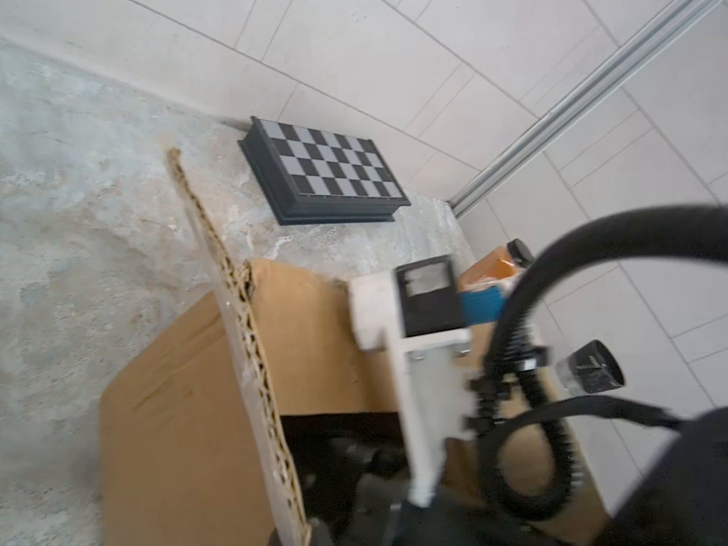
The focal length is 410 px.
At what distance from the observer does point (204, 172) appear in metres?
0.449

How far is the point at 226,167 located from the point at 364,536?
430 mm

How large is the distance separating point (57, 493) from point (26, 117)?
30.4cm

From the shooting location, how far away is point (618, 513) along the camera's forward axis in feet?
0.337

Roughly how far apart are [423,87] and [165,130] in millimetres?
385

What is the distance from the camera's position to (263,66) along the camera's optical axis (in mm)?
522

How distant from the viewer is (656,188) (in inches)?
28.51

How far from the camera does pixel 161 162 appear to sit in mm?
411

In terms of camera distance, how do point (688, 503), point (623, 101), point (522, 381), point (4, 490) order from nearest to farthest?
1. point (688, 503)
2. point (522, 381)
3. point (4, 490)
4. point (623, 101)

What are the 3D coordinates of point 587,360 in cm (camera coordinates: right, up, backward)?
(27.5, -10.7, -56.6)

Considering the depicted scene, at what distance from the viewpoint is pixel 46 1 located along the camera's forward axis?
1.225 ft

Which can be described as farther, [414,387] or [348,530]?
[414,387]

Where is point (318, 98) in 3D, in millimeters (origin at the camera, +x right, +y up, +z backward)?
(-71, 225, -597)

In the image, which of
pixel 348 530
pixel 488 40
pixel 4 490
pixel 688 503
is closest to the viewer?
pixel 688 503

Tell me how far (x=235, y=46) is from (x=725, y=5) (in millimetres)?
681

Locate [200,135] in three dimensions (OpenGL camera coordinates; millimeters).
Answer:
(-197, 151, -477)

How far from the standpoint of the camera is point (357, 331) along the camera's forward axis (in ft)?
0.582

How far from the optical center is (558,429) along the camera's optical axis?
0.524ft

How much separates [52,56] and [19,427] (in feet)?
1.214

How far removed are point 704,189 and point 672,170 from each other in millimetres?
48

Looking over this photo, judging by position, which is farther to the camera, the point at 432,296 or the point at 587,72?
the point at 587,72

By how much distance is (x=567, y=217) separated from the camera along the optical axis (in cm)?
80.4

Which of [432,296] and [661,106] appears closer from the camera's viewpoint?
[432,296]
